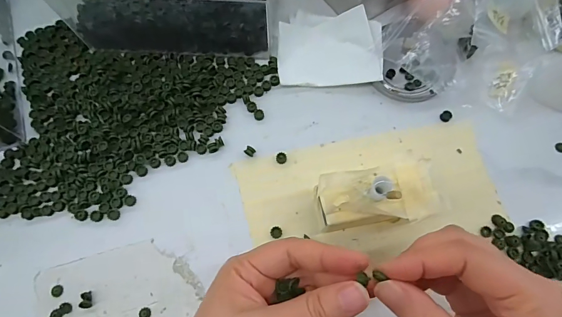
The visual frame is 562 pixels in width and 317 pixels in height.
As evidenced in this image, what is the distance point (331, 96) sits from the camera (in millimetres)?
308

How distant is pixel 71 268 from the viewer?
0.265m

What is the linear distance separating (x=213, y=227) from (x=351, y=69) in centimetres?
17.7

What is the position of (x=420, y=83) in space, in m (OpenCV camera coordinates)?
(0.123, -0.066, 0.309)

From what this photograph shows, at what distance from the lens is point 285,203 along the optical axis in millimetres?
277

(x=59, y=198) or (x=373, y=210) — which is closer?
(x=373, y=210)

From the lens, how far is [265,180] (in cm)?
28.4

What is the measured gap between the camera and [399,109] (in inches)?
11.88

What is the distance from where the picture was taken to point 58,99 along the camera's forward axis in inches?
12.07

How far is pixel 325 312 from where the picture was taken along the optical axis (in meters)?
0.178

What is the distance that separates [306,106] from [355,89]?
4.5cm

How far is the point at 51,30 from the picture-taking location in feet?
1.107

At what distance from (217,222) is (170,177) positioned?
0.182ft

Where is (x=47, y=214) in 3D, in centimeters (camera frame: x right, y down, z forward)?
(-18.3, 4.4, 27.6)

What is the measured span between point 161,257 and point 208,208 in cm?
4.9

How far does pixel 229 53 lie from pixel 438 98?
18.9 centimetres

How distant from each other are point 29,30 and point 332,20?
0.289m

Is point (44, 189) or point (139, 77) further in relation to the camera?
point (139, 77)

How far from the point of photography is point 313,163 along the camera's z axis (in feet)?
0.948

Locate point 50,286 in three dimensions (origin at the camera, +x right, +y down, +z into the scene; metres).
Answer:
(-0.171, 0.095, 0.260)

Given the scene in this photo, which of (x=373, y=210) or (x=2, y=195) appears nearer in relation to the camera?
(x=373, y=210)
